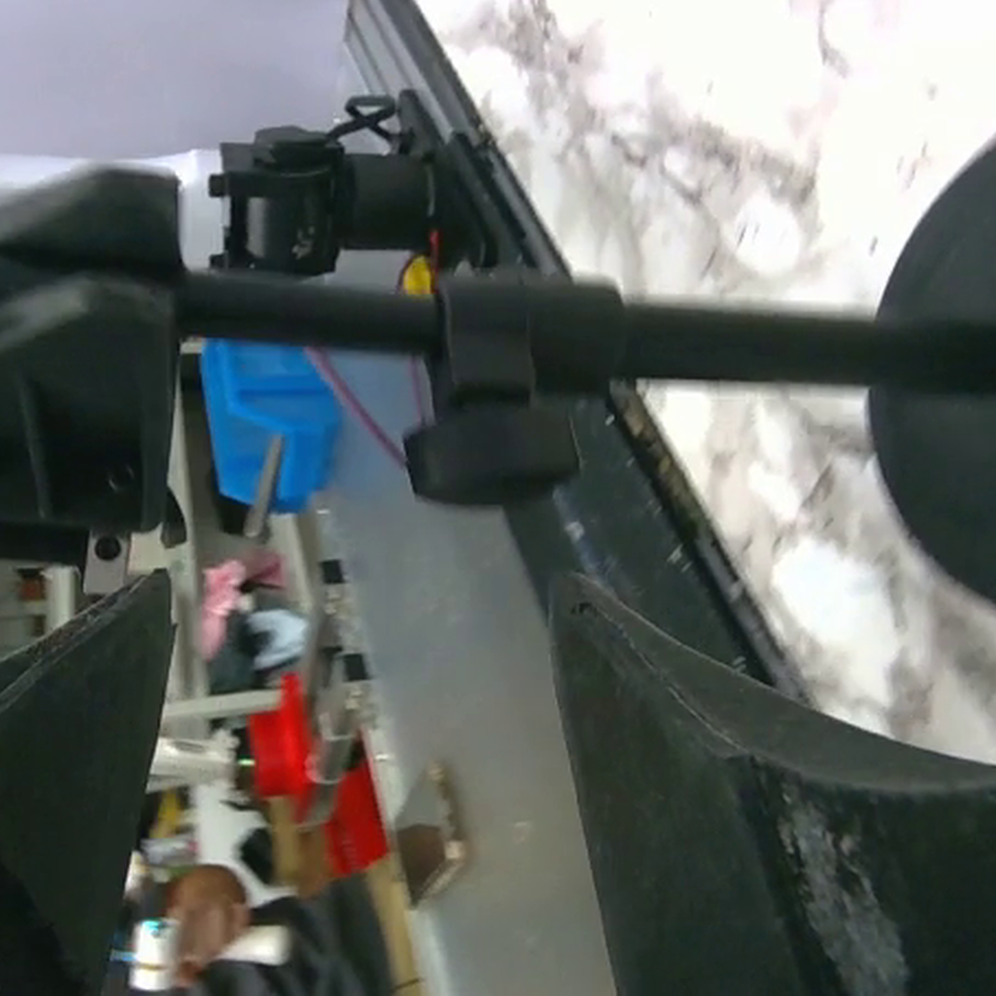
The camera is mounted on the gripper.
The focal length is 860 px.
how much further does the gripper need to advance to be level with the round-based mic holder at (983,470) 40 millimetres.
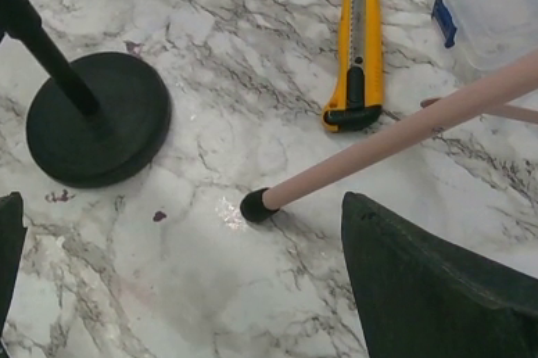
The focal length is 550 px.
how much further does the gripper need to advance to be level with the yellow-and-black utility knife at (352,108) 166 millimetres.
